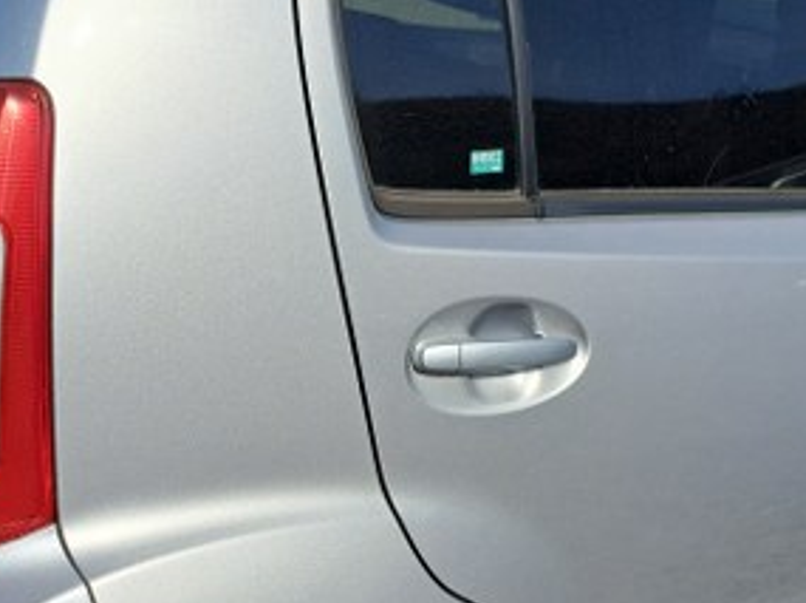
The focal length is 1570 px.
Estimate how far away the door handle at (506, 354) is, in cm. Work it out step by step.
Edge pixels: (410, 359), (581, 352)
True size ≈ 15.7 cm
Size in pixels = √((581 − 410)² + (359 − 352)²) = 171 px
Distance from the camera = focal length × true size ÷ size in pixels = 1570 × 15.7 ÷ 171 = 144.1 cm
